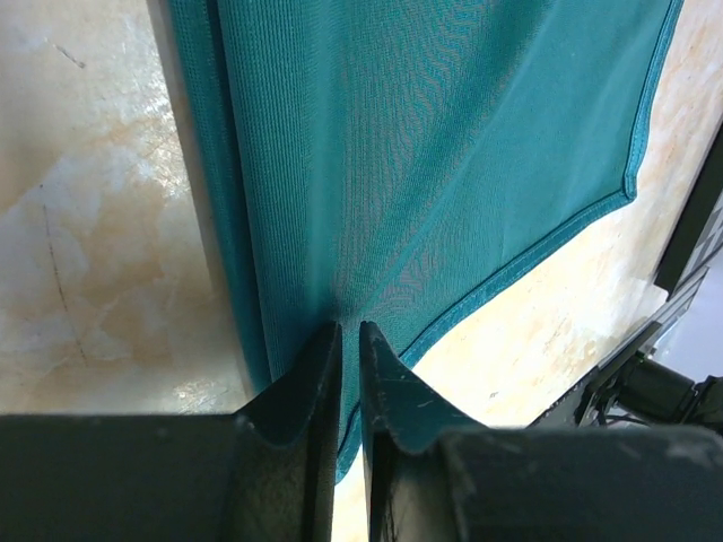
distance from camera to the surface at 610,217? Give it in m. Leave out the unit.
0.302
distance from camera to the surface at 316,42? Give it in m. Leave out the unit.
0.103
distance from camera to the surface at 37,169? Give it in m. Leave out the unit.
0.078
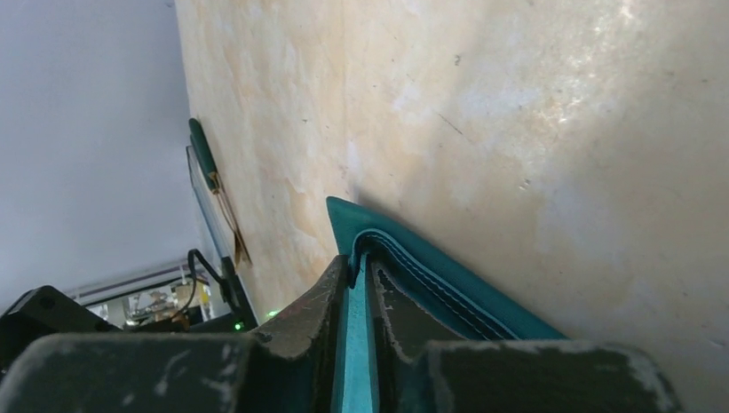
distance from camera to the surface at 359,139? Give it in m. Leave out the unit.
0.142
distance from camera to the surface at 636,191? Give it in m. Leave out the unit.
0.065
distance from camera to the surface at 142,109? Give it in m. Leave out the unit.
0.521
